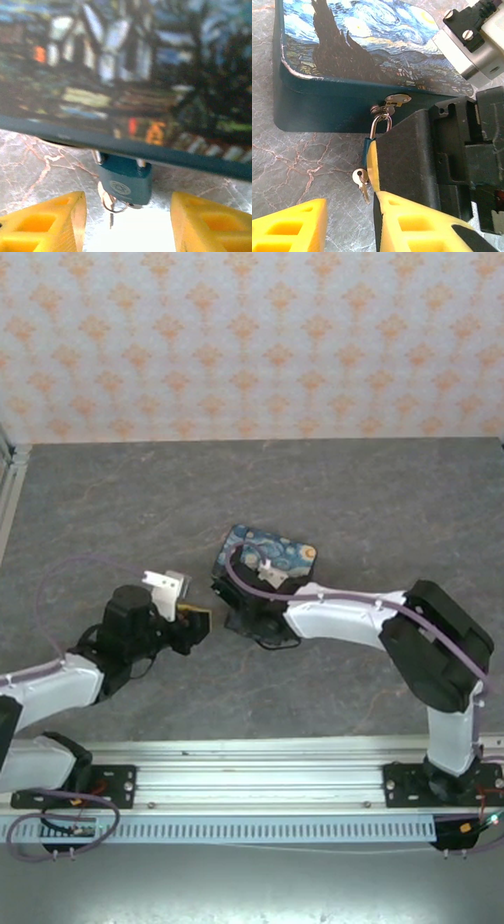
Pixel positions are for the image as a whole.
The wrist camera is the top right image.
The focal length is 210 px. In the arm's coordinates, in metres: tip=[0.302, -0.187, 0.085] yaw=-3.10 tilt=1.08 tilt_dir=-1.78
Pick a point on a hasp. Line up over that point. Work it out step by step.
Hasp: pixel (394, 100)
Where the gripper would land: (309, 224)
Gap right in the image ≈ 0.042 m
Gap up in the image ≈ 0.081 m
Image right, in the arm's axes = (cos(yaw), sin(yaw)) = (cos(-3.10), sin(-3.10)) = (-0.999, -0.042)
Image up, in the arm's axes = (-sin(yaw), cos(yaw)) = (0.042, -0.999)
Move = gap right × image right + gap up × image up = 0.042 × (-0.999, -0.042) + 0.081 × (0.042, -0.999) = (-0.039, -0.083) m
New position = tip + move = (0.302, -0.187) + (-0.039, -0.083) = (0.263, -0.270) m
Length of the move = √((-0.039)² + (-0.083)²) = 0.092 m
Lined up to begin with (within 0.02 m)? 0.092 ≥ 0.02, so no
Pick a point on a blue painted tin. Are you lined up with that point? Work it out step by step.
Blue painted tin: pixel (324, 104)
Where the gripper would land: (309, 224)
Gap right in the image ≈ -0.008 m (measured in the arm's xy plane; from this camera angle, the point appears right of the landing spot)
Gap up in the image ≈ 0.073 m
Image right, in the arm's axes = (cos(yaw), sin(yaw)) = (cos(-3.10), sin(-3.10)) = (-0.999, -0.042)
Image up, in the arm's axes = (-sin(yaw), cos(yaw)) = (0.042, -0.999)
Move = gap right × image right + gap up × image up = -0.008 × (-0.999, -0.042) + 0.073 × (0.042, -0.999) = (0.011, -0.073) m
New position = tip + move = (0.302, -0.187) + (0.011, -0.073) = (0.313, -0.260) m
Length of the move = √(0.011² + (-0.073)²) = 0.074 m
Lined up (within 0.02 m)? 0.074 ≥ 0.02, so no
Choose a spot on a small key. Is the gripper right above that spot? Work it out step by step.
Small key: pixel (361, 185)
Where the gripper would land: (309, 224)
Gap right in the image ≈ 0.043 m
Gap up in the image ≈ 0.033 m
Image right, in the arm's axes = (cos(yaw), sin(yaw)) = (cos(-3.10), sin(-3.10)) = (-0.999, -0.042)
Image up, in the arm's axes = (-sin(yaw), cos(yaw)) = (0.042, -0.999)
Move = gap right × image right + gap up × image up = 0.043 × (-0.999, -0.042) + 0.033 × (0.042, -0.999) = (-0.042, -0.035) m
New position = tip + move = (0.302, -0.187) + (-0.042, -0.035) = (0.260, -0.222) m
Length of the move = √((-0.042)² + (-0.035)²) = 0.055 m
Lined up (within 0.02 m)? 0.055 ≥ 0.02, so no
